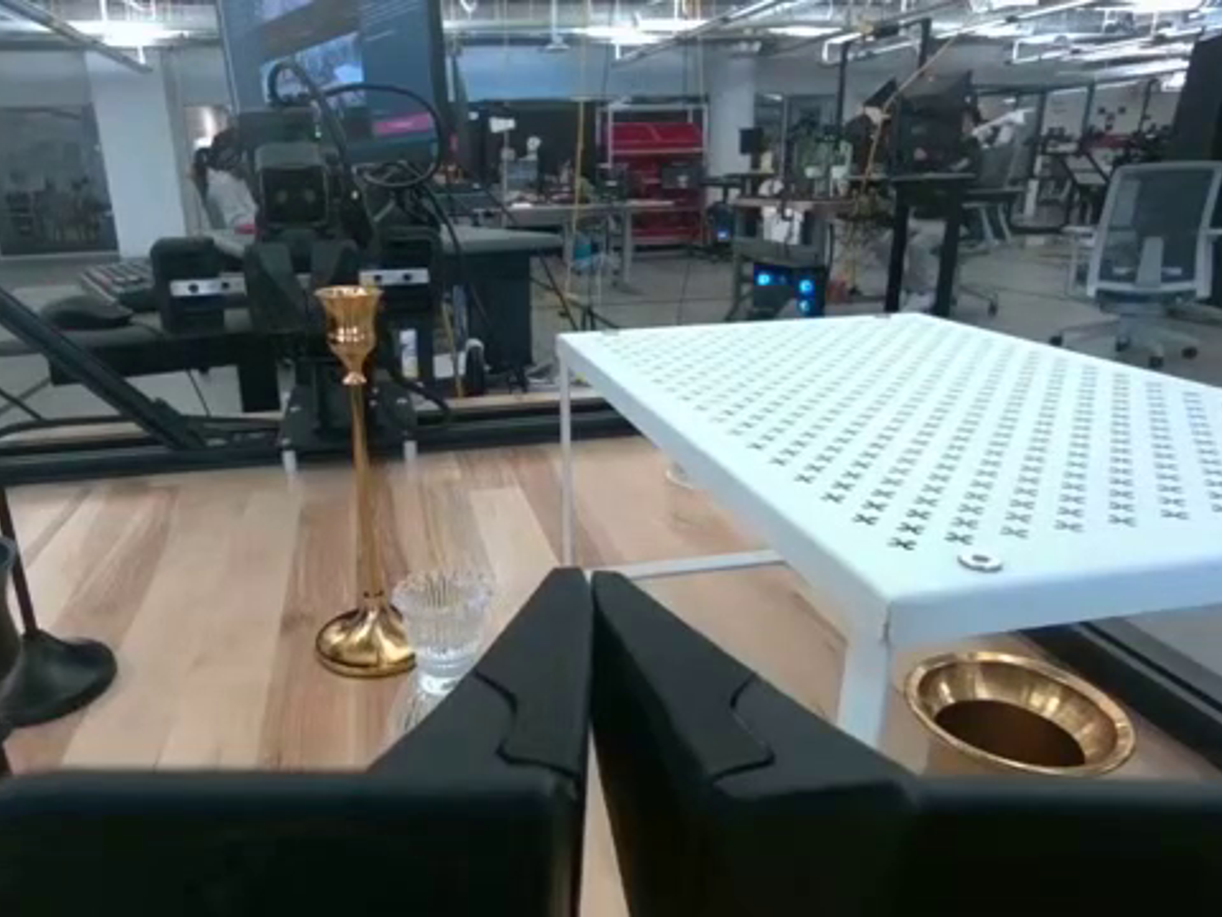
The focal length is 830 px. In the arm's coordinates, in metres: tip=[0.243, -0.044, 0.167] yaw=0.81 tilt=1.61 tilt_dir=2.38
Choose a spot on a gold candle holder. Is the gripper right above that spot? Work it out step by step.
Gold candle holder: at (1014, 709)
Where the gripper would land: below the image
Gap right in the image: about 0.073 m
Gap up in the image: about 0.022 m
Image right, in the arm's axes = (cos(yaw), sin(yaw)) = (cos(0.81), sin(0.81)) = (0.689, 0.724)
Image up, in the arm's axes = (-sin(yaw), cos(yaw)) = (-0.724, 0.689)
Move = gap right * image right + gap up * image up = 0.073 * (0.689, 0.724) + 0.022 * (-0.724, 0.689) = (0.034, 0.068) m
Goal = tip + move = (0.243, -0.044) + (0.034, 0.068) = (0.277, 0.024) m
Distance to move = sqrt(0.034^2 + 0.068^2) = 0.076 m
Lined up (within 0.02 m)? 0.076 >= 0.02, so no
